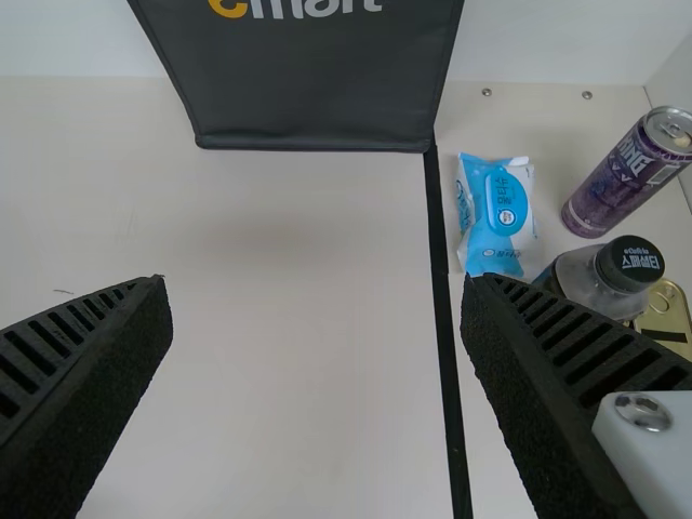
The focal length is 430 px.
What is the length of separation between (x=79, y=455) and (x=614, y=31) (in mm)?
681

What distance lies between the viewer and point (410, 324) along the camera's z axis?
17.64 inches

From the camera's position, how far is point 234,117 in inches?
19.58

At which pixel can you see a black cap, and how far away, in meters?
[629,264], 0.293 meters

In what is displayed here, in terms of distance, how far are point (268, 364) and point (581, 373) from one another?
38.3 cm

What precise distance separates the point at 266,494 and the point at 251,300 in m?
0.188

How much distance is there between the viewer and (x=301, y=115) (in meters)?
0.492

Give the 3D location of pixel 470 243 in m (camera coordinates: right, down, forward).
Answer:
(0.129, -0.016, 0.442)

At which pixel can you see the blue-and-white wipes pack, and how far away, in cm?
(495, 214), 43.6 cm

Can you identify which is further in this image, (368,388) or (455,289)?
(455,289)

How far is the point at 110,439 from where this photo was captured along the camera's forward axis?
3.21 inches

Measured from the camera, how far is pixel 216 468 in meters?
0.388

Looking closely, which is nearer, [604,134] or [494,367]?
[494,367]

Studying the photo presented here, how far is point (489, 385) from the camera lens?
9.4 centimetres

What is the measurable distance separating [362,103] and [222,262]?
0.779 feet

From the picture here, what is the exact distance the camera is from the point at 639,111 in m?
0.581

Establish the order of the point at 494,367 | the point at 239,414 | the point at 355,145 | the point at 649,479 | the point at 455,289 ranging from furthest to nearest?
1. the point at 355,145
2. the point at 455,289
3. the point at 239,414
4. the point at 494,367
5. the point at 649,479

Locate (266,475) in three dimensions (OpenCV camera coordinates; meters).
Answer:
(-0.074, 0.198, 0.386)

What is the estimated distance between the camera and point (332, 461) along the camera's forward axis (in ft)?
1.286
